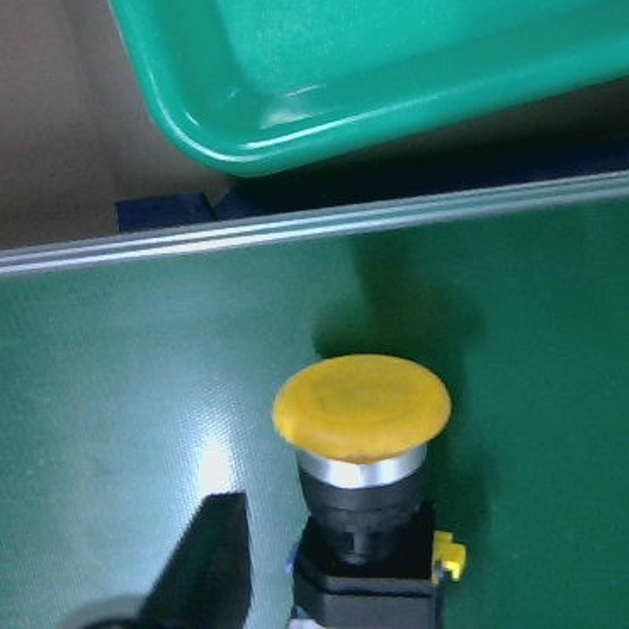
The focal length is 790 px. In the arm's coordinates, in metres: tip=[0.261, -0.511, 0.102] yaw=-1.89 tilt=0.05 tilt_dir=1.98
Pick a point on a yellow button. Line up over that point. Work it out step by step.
Yellow button: pixel (359, 408)
Spot straight below the gripper: (479, 436)
Error right in the picture ≈ -0.026 m
Error up in the picture ≈ 0.015 m
Picture right, in the arm's axes = (cos(yaw), sin(yaw)) = (cos(-1.89), sin(-1.89)) = (-0.314, -0.949)
Picture up, in the arm's axes = (-sin(yaw), cos(yaw)) = (0.949, -0.314)
Move = error right * picture right + error up * picture up = -0.026 * (-0.314, -0.949) + 0.015 * (0.949, -0.314) = (0.022, 0.020) m
Goal = tip + move = (0.261, -0.511) + (0.022, 0.020) = (0.283, -0.491) m
Length of the move = sqrt(0.022^2 + 0.020^2) = 0.030 m
Lined up already (within 0.02 m)? 0.030 >= 0.02, so no
